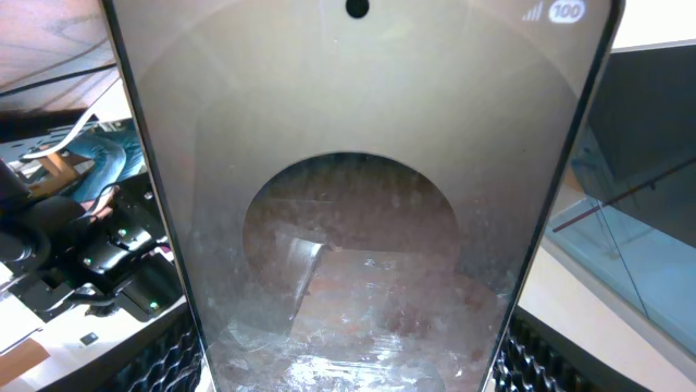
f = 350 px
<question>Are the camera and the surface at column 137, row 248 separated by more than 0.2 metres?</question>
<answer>Yes</answer>
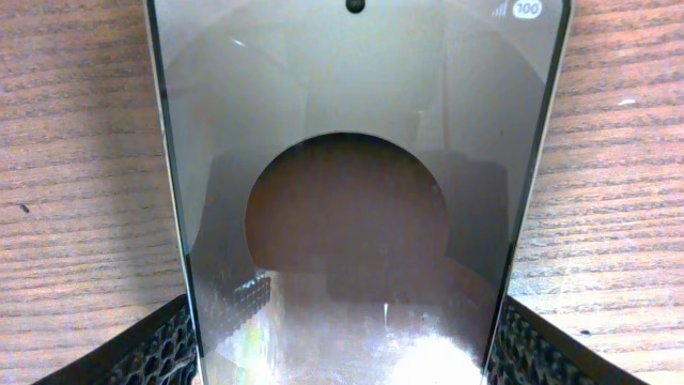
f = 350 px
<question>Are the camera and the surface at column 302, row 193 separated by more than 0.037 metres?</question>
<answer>Yes</answer>
